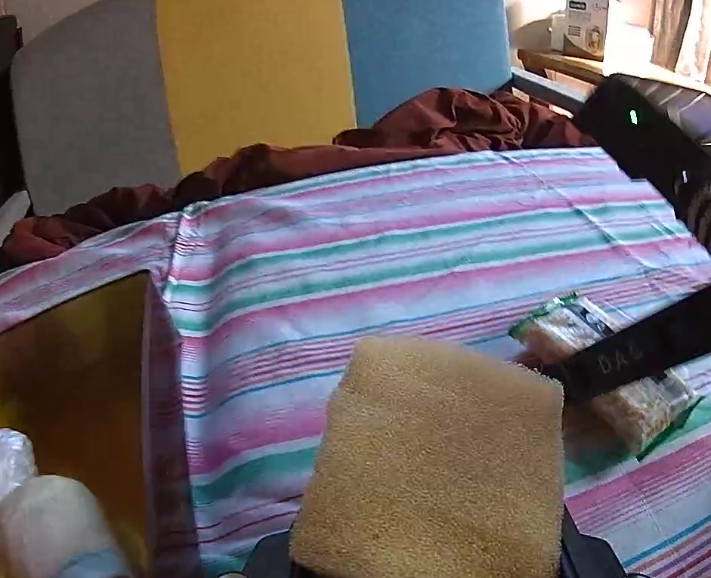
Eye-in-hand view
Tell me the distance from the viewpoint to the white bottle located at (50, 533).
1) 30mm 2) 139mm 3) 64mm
2
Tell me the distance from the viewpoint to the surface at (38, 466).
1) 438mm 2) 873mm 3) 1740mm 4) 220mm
4
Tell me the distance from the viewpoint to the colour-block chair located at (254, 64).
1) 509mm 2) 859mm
2
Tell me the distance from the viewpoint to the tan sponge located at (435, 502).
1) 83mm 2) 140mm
1
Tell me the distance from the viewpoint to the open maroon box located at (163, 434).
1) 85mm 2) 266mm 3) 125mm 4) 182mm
4
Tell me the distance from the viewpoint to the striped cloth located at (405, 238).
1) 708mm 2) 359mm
2
